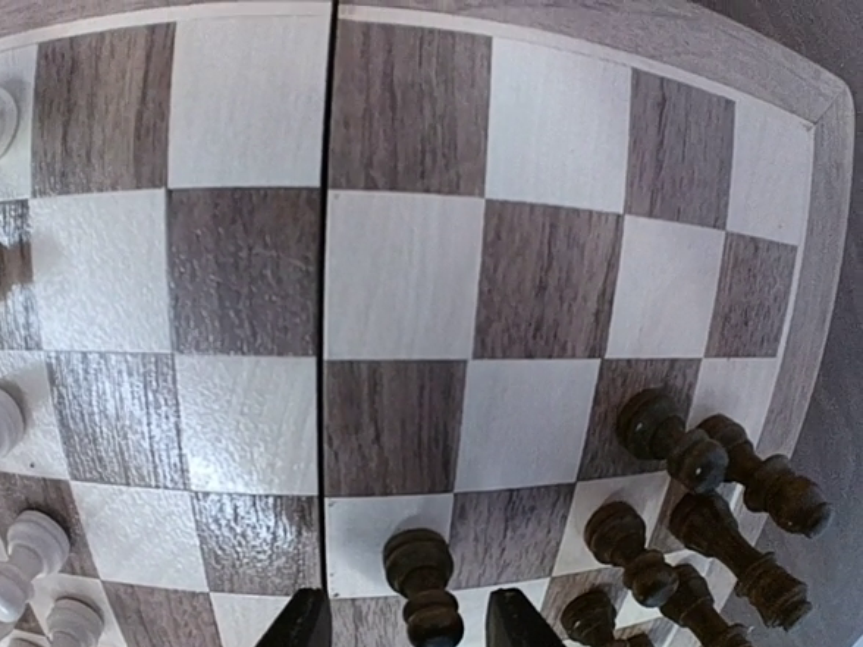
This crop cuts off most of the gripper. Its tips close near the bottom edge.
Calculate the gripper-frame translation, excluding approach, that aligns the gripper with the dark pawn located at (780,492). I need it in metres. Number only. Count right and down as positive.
[+0.080, -0.026]
